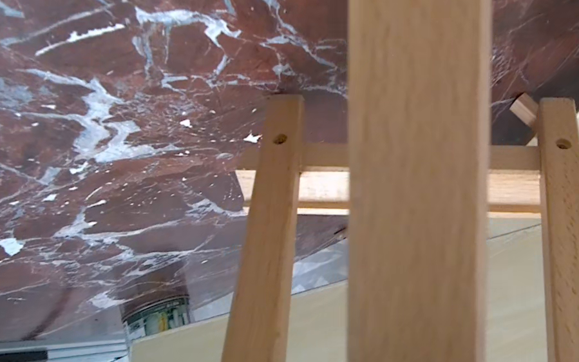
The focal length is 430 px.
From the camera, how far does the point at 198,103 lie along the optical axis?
247 mm

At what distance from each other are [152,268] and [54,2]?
13.12 inches

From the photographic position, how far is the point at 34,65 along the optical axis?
19.4 centimetres

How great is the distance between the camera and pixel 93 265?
40.8 cm

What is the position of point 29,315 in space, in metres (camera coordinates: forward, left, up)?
(0.465, 0.214, -0.106)

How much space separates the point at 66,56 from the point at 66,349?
1.689 ft

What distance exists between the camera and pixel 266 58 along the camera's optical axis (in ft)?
0.745

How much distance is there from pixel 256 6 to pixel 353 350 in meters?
0.162

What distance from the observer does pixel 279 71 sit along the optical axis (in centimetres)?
23.9

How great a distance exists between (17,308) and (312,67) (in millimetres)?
330

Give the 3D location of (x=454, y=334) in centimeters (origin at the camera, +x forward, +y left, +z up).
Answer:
(5.6, -2.2, -1.9)

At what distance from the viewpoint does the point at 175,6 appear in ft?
0.602

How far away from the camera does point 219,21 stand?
196 millimetres

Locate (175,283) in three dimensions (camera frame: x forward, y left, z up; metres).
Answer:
(0.545, 0.115, -0.103)

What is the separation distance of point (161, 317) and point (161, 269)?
123 mm

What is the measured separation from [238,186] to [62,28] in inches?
7.76

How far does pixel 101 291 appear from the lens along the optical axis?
473 mm

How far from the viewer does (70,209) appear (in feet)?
1.013
